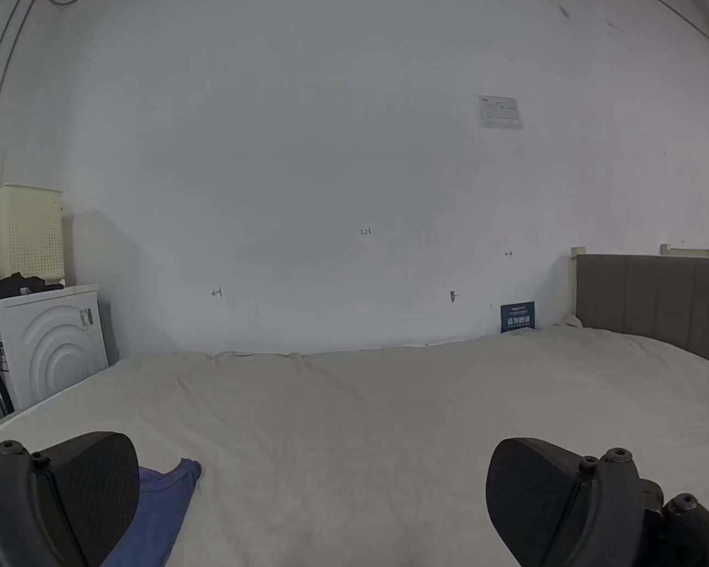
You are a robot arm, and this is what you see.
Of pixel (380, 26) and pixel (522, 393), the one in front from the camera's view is pixel (522, 393).
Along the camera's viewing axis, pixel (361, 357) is 43 inches out.
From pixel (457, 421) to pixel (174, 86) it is 69 inches.
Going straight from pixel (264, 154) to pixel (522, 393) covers 49 inches.
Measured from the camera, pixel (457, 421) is 24 inches away.
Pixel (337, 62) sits 46 inches from the camera.
